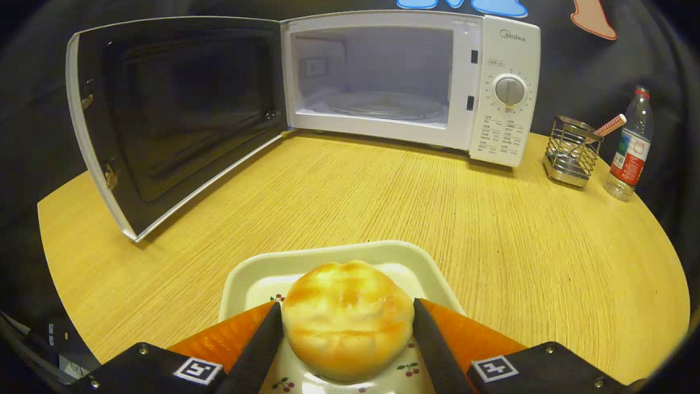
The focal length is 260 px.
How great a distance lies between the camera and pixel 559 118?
0.29 meters

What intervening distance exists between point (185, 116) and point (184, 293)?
20.5cm

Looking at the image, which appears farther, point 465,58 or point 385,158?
point 385,158

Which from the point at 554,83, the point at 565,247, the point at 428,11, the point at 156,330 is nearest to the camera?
the point at 156,330

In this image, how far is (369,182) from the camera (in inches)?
12.21

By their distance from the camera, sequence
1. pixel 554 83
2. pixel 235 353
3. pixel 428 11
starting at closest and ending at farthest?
pixel 235 353 → pixel 428 11 → pixel 554 83

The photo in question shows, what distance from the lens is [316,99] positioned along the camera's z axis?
42.8cm

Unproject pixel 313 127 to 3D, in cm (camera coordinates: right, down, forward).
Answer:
(-5.9, -13.0, 41.4)

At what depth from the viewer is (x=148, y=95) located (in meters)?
0.18

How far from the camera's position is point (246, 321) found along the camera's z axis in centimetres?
11.2

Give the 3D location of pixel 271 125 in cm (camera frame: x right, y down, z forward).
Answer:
(-11.9, -12.4, 37.7)

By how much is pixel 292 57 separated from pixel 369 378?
0.44m

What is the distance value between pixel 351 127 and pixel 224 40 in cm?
23.8

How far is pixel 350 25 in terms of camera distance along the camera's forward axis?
286mm

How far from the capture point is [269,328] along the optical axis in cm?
11.1

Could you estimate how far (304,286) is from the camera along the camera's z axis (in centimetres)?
13.0

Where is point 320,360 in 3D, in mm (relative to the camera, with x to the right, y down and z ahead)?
(-13, 85, 98)

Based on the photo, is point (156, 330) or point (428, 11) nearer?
point (156, 330)

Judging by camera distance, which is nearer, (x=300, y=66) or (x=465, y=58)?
(x=465, y=58)

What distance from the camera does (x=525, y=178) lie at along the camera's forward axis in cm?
32.1

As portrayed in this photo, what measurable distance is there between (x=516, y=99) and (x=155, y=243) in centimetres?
44.4

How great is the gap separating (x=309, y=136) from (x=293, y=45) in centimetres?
18.1

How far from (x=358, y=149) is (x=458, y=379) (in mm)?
362
